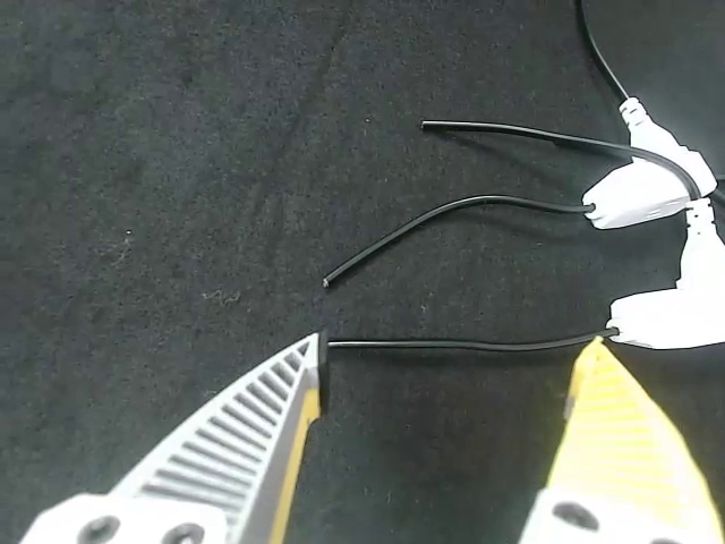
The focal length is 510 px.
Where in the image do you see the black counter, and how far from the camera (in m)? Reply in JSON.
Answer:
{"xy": [171, 171], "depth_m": 0.209}

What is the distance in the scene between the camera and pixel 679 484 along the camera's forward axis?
80 mm

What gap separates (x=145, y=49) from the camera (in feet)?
0.736

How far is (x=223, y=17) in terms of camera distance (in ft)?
0.778

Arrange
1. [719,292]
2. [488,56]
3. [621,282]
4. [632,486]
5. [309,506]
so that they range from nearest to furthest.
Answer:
1. [632,486]
2. [309,506]
3. [719,292]
4. [621,282]
5. [488,56]

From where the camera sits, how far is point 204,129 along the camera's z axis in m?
0.218

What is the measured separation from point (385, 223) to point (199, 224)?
76mm

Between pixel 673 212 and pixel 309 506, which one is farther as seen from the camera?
pixel 673 212

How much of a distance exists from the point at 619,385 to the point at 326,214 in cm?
13.6

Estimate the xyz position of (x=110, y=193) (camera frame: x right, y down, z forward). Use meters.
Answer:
(-0.093, -0.029, 0.202)

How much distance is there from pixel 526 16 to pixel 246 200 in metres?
0.183

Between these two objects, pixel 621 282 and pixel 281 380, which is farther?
pixel 621 282

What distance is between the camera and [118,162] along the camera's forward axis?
0.206 m

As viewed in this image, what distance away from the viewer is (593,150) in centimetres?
25.4

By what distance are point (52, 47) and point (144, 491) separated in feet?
0.683

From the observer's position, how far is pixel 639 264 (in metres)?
0.238

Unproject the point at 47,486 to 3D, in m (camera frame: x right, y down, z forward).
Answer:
(-0.099, 0.071, 0.168)

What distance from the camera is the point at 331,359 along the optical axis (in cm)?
19.8
